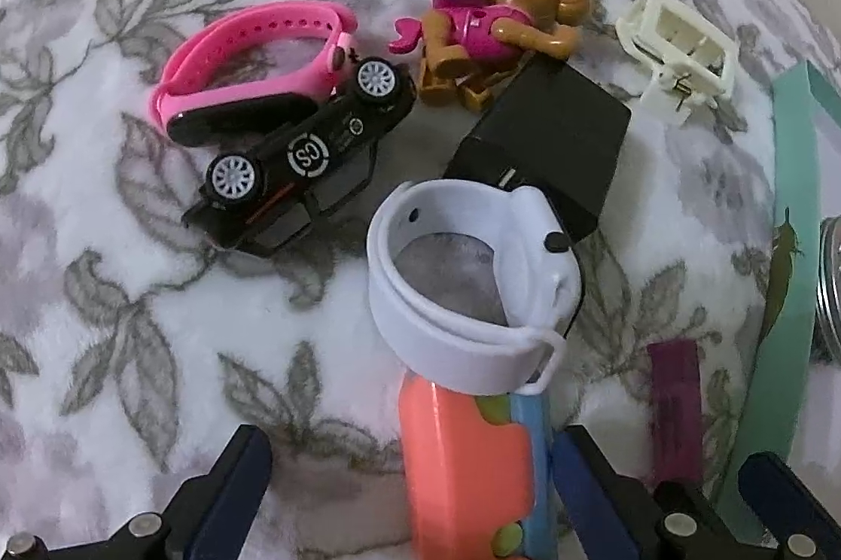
Operator: If one person said the black toy car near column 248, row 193 is left of the white watch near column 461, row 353 and another said the white watch is left of the black toy car, which claim would be right, the first claim or the second claim?
A) the second claim
B) the first claim
Robot: B)
Operator: If your gaze crosses the photo side to side and lands on the black toy car earlier than the white watch, which edge is it heading toward, left or right?
A) right
B) left
Robot: A)
